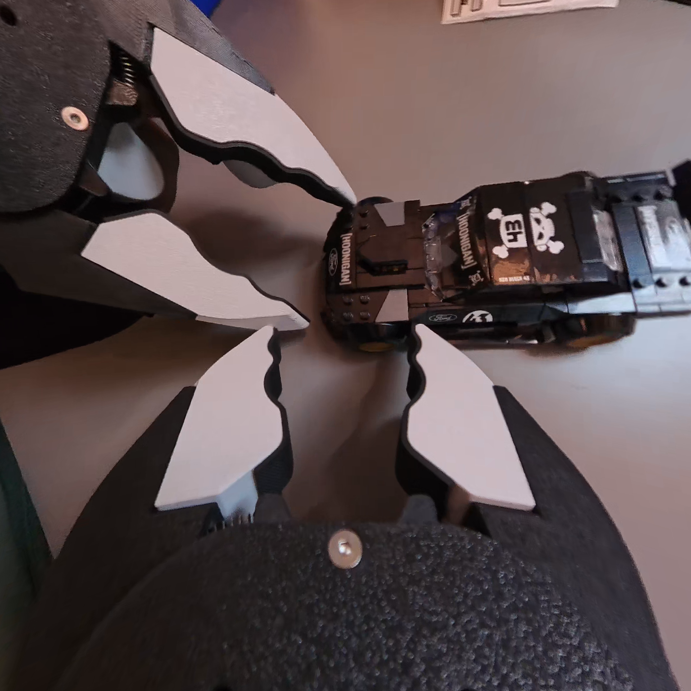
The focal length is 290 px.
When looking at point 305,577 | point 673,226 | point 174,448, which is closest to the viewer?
point 305,577

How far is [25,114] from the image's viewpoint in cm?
8.2

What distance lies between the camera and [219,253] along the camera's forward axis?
0.197m

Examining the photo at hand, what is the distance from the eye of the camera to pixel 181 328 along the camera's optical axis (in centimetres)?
18.8

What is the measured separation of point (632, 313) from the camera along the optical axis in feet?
0.389

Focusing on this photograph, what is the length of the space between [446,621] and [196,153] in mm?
157

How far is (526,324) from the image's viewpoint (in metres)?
0.134

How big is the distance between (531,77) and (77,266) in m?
0.269

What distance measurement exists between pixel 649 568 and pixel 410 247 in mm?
165

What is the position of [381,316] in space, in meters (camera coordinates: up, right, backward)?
(0.013, 0.017, -0.135)

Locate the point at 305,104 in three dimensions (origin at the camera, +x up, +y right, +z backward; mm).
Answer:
(179, -30, -216)

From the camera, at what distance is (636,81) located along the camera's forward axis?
171 mm

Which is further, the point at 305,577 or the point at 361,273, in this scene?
the point at 361,273

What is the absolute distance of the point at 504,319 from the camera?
0.132 m

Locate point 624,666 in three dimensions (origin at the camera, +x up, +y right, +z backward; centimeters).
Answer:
(-4.5, 3.9, -4.1)

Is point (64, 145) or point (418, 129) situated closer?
point (64, 145)

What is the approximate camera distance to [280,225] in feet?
0.634

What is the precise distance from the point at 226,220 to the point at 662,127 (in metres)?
0.265

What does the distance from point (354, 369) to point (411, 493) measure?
8.8 cm

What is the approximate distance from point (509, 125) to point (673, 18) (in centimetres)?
11.6

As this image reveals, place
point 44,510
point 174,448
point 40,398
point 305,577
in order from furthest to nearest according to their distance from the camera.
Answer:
point 40,398
point 44,510
point 174,448
point 305,577

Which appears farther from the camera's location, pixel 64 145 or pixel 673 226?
pixel 673 226

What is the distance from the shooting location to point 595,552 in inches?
2.07

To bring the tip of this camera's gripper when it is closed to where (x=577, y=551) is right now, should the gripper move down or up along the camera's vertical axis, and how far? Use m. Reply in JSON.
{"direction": "down", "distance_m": 0.045}

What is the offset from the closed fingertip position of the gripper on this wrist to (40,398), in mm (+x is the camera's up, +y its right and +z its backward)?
(-44, -203, -49)

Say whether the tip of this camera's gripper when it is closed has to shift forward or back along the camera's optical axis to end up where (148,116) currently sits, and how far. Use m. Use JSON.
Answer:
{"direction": "back", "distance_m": 0.034}

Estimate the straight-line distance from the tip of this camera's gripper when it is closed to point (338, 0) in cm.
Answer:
28.9
